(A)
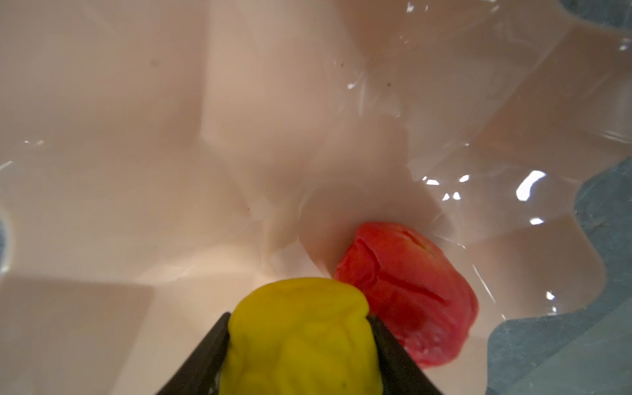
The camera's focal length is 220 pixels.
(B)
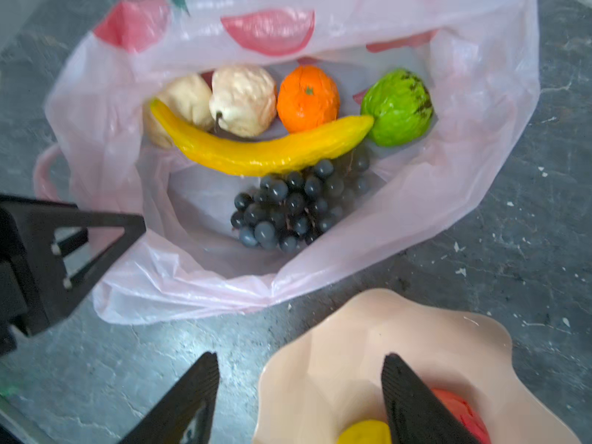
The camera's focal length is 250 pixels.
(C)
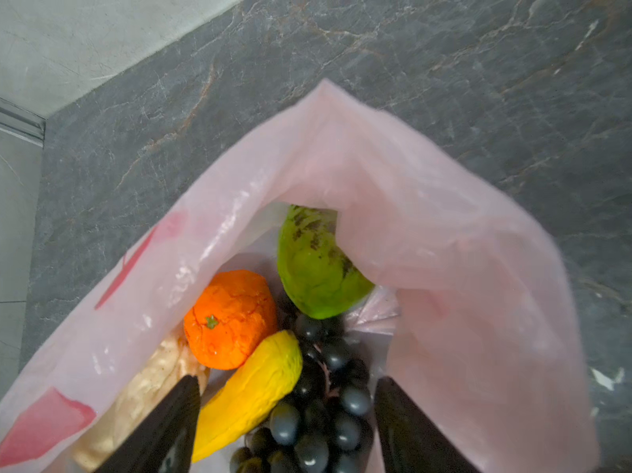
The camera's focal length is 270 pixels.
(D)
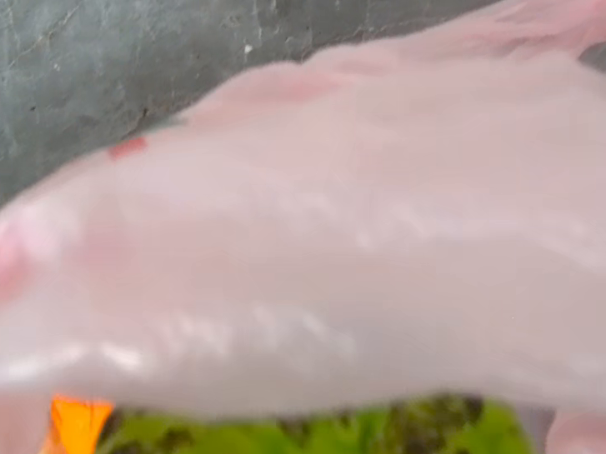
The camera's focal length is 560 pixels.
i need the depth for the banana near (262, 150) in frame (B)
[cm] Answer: 25.3 cm.
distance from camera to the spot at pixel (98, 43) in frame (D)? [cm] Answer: 23.1 cm.
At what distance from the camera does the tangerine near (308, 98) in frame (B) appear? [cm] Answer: 24.2 cm.
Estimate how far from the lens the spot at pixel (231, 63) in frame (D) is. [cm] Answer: 20.8 cm.
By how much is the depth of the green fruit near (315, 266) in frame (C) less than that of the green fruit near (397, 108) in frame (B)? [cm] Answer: 8.6 cm.
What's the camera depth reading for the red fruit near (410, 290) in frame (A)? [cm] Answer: 9.9 cm.
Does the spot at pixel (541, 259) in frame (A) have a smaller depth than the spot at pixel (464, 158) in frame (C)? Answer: Yes.
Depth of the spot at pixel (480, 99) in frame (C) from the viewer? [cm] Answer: 18.7 cm.
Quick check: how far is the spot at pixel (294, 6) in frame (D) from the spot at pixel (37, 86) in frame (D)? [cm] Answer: 12.2 cm.
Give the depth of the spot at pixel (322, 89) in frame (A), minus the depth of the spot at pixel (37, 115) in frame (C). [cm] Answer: -33.4 cm.
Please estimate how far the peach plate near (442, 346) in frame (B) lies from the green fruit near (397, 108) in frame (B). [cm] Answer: 20.6 cm.
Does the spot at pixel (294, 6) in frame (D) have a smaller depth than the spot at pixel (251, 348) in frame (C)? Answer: No.
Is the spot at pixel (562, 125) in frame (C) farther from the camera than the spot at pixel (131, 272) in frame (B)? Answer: No.
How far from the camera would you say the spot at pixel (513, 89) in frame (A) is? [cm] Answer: 7.3 cm.
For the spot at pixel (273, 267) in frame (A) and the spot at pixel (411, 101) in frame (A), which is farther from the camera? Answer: The spot at pixel (273, 267) in frame (A).
